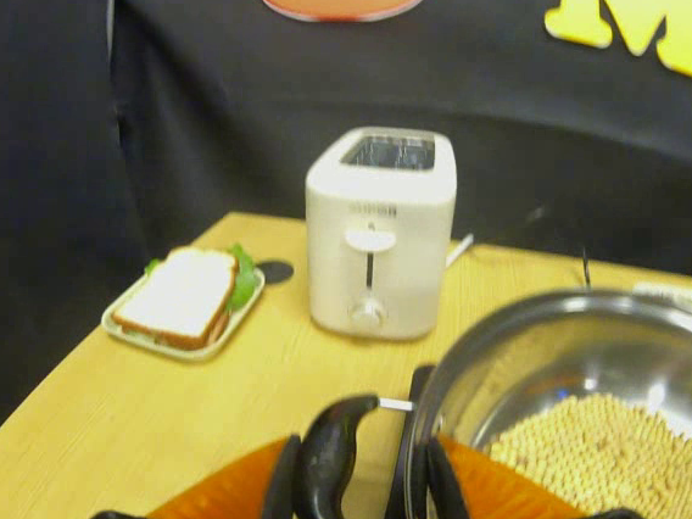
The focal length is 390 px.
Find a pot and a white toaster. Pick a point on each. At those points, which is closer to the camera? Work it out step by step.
Pot: at (647, 350), depth ~ 20.4 cm
White toaster: at (381, 177), depth ~ 26.9 cm
Compare the depths: 20.4 < 26.9
Closer: pot
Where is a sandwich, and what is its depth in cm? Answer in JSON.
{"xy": [176, 307], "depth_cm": 31.5}
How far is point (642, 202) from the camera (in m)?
0.524
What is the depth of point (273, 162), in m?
0.564
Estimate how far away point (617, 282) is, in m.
0.430
